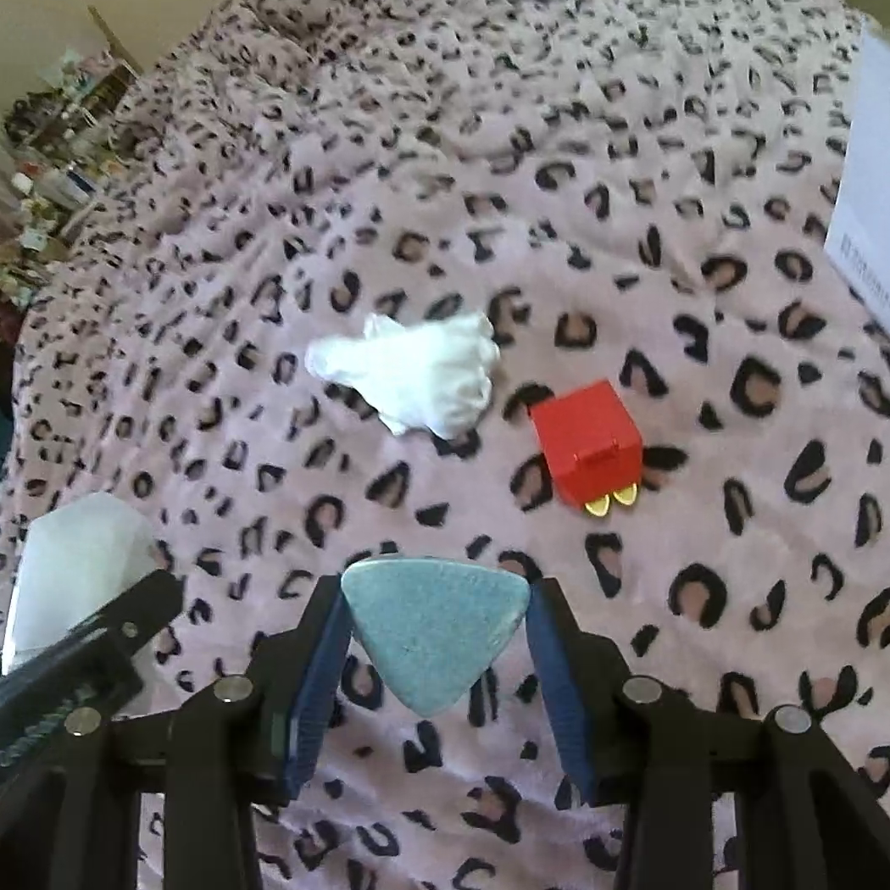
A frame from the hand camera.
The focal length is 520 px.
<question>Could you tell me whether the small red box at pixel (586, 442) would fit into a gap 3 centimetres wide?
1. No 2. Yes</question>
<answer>1</answer>
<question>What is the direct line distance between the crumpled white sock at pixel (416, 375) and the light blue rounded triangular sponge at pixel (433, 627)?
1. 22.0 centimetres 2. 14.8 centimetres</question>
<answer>1</answer>
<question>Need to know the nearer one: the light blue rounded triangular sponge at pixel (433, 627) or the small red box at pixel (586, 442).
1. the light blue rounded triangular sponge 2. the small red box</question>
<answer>1</answer>
